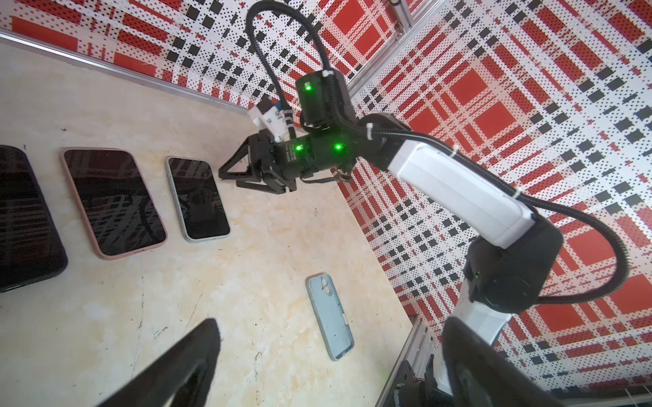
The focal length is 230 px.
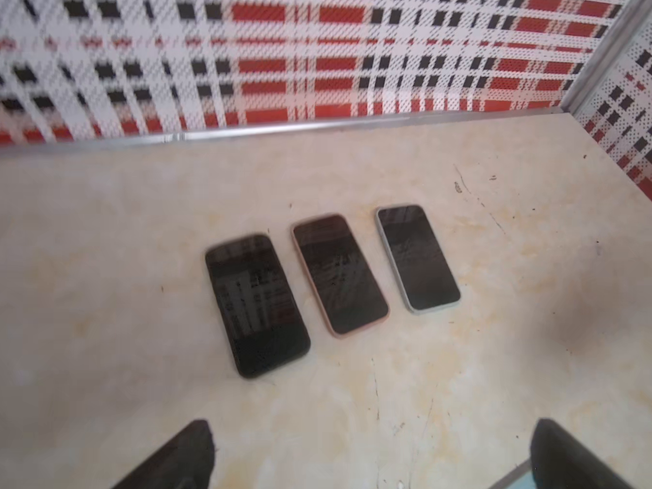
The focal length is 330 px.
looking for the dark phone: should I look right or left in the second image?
right
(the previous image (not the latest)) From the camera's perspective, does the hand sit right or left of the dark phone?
right
